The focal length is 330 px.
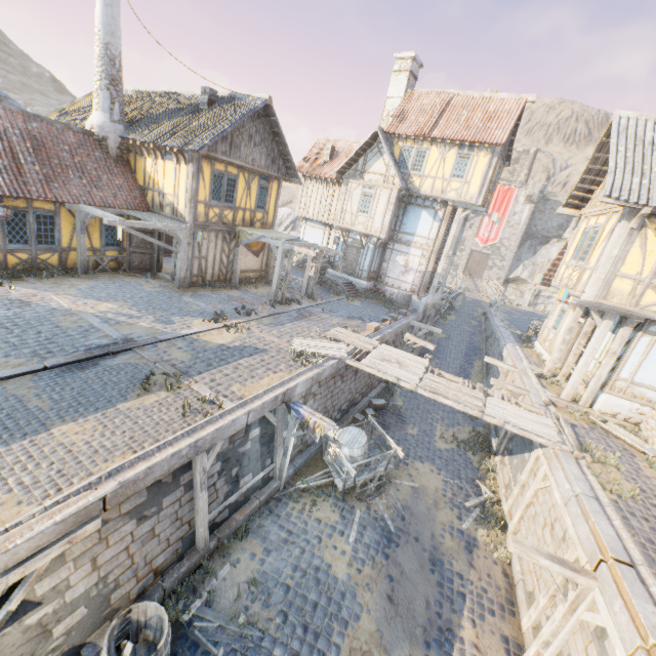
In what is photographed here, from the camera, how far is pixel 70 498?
197 inches

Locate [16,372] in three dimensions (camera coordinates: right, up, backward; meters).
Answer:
(-6.92, -0.99, -7.30)

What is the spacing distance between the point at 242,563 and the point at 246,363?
5.09 m

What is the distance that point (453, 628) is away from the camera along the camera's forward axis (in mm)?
7516

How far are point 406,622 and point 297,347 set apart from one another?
7795 millimetres

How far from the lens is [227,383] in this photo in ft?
29.0

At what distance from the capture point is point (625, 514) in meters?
7.49

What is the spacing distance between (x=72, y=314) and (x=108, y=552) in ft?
26.0

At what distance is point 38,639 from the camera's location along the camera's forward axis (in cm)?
496

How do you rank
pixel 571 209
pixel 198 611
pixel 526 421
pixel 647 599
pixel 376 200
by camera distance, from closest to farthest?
pixel 647 599
pixel 198 611
pixel 526 421
pixel 571 209
pixel 376 200

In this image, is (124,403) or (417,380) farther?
(417,380)

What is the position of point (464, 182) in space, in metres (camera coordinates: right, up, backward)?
(7.68, 8.14, -18.41)

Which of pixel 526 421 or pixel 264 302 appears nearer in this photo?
pixel 526 421

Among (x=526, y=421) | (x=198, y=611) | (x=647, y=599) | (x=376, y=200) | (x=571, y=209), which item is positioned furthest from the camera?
(x=376, y=200)

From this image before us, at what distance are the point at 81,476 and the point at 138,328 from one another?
20.2 ft

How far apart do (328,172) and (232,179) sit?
997 cm

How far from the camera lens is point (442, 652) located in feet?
23.1

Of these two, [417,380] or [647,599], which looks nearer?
[647,599]

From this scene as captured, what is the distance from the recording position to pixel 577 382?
1209cm

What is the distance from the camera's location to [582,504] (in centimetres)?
735

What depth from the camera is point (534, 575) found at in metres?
8.24

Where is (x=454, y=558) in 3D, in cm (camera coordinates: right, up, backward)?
(355, -645, -919)

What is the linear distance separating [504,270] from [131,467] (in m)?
54.5
